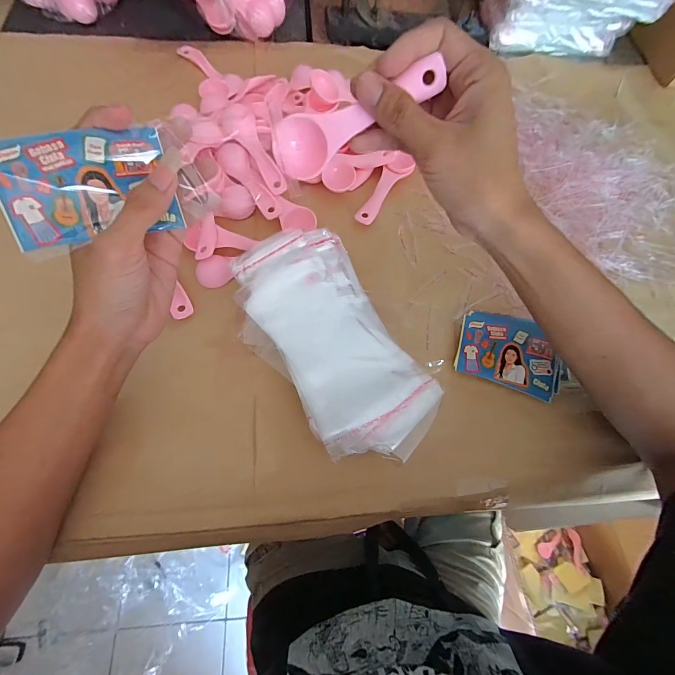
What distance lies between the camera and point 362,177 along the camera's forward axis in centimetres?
37.4

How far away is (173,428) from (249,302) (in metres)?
0.124

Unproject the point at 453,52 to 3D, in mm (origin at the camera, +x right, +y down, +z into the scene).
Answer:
(66, -162, 189)

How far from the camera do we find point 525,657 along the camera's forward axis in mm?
302

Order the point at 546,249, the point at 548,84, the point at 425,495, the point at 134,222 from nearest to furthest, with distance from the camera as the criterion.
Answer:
the point at 134,222, the point at 546,249, the point at 425,495, the point at 548,84

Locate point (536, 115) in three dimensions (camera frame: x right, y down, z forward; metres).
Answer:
(0.262, -0.291, 0.432)

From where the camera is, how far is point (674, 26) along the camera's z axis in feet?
1.612

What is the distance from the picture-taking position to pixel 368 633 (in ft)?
1.189

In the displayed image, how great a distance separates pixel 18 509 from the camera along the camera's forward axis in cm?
20.6

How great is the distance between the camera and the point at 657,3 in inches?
17.27

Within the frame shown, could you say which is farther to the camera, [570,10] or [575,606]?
[575,606]

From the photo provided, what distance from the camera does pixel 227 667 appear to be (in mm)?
899

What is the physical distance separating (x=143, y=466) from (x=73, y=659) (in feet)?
3.627

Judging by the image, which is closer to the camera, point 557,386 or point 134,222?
point 134,222

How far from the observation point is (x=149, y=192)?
19.4 cm

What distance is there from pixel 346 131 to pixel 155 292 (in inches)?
6.92

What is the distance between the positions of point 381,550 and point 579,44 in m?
0.858

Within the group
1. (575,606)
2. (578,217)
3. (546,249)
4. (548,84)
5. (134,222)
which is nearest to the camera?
(134,222)

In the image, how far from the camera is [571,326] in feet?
0.778

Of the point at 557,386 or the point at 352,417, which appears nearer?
the point at 352,417

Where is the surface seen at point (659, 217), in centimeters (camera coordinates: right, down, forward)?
(38.3, -14.1, 38.5)

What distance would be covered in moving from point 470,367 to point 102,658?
1257 millimetres

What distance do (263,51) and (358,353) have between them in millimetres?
471
